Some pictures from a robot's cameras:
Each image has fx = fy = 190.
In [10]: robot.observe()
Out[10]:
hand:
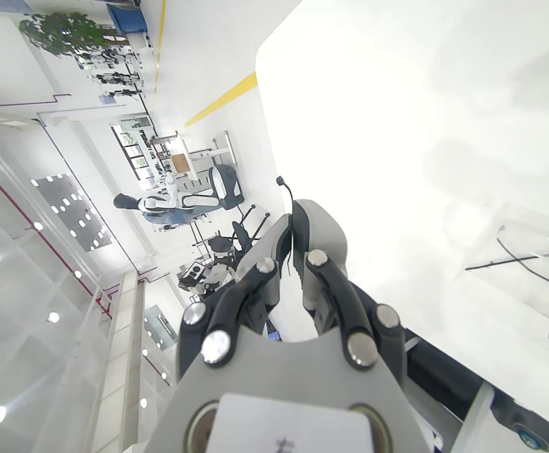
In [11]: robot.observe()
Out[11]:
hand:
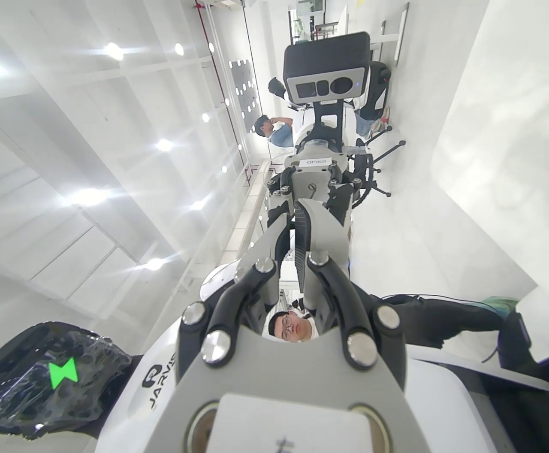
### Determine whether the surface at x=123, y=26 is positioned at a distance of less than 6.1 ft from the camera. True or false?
False.

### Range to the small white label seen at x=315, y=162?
~0.7 ft.

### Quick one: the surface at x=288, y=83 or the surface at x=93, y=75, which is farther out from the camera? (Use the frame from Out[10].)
The surface at x=93, y=75.

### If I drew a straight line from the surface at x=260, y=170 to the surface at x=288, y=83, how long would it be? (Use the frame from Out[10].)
~6.1 ft.

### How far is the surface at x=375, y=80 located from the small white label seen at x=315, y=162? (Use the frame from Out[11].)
~8.9 ft.

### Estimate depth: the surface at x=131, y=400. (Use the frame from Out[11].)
~1.0 ft.

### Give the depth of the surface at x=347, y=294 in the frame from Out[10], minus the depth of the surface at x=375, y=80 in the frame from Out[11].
-7.2 ft.

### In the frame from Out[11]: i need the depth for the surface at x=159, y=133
~13.1 ft.

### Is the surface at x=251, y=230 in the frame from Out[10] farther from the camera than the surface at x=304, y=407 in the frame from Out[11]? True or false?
True.

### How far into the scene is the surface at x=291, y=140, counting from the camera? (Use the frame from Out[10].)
~1.5 ft.

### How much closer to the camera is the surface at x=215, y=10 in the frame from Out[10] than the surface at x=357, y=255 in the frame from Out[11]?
6.8 ft.

